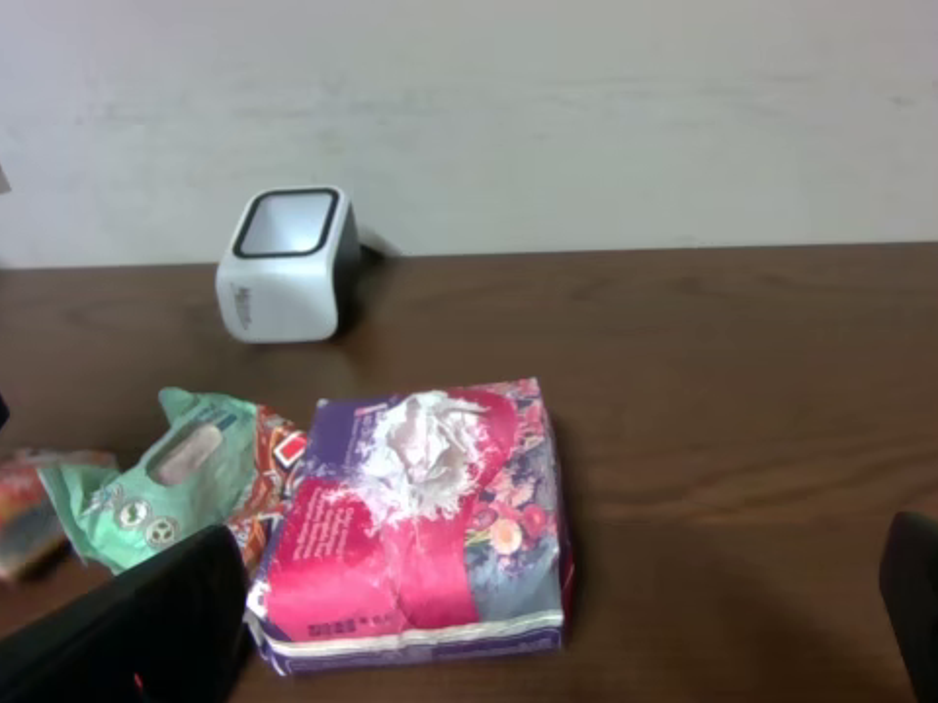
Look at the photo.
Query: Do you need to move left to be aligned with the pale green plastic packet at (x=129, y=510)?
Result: Yes.
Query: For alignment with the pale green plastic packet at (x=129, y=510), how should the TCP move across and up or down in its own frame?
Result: 19.1 cm to the left, 11.3 cm down.
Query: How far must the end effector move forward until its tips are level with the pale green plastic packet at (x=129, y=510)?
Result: About 15.5 cm.
